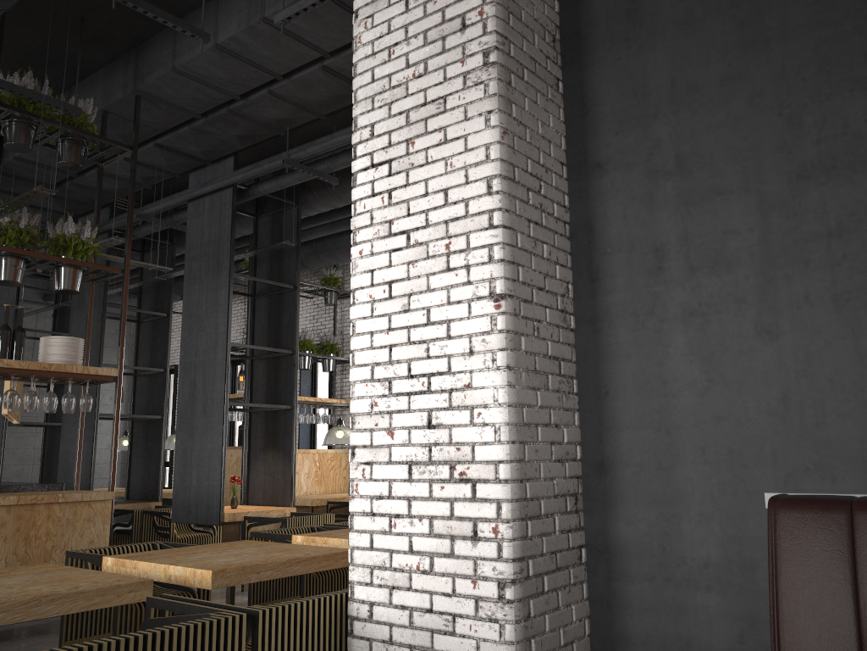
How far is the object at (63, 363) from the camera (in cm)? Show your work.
Endpoints: (44, 362), (82, 365)
Physical size ≈ 31.7 cm
Size in the image = √((82 - 44)² + (365 - 362)²) = 38 px
Focal length ≈ 750 px
Depth = focal length · physical size / size in the image = 750 · 31.7 / 38 = 625.7 cm
